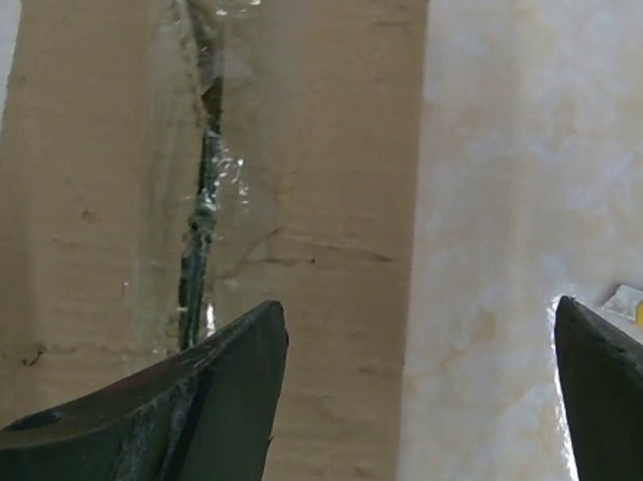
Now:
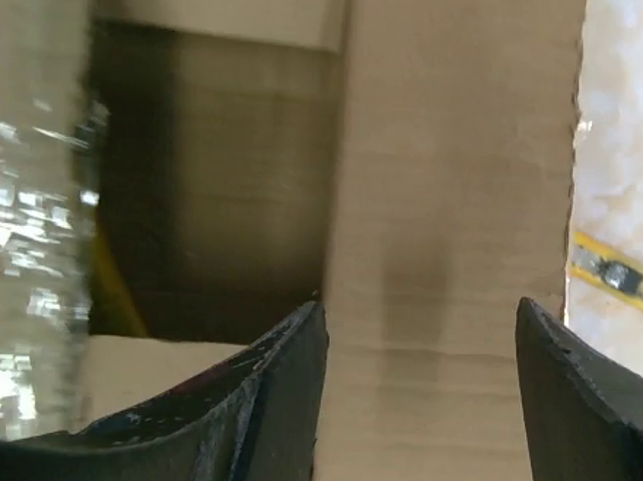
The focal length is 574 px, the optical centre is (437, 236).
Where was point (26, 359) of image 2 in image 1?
hidden
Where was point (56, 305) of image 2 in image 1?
hidden
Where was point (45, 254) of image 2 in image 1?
hidden
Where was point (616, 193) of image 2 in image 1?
out of view
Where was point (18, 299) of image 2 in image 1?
hidden
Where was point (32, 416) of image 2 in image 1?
out of view
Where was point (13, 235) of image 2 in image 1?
hidden
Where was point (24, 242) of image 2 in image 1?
hidden
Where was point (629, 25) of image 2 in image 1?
out of view
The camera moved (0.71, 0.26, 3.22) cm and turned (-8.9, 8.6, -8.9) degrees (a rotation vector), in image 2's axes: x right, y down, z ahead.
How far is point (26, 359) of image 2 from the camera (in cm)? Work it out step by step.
Same point in image 1: hidden, so can't triangulate
Estimated depth ≈ 17.4 cm
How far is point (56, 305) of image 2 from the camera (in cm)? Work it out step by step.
Same point in image 1: hidden, so can't triangulate
Estimated depth ≈ 17.5 cm
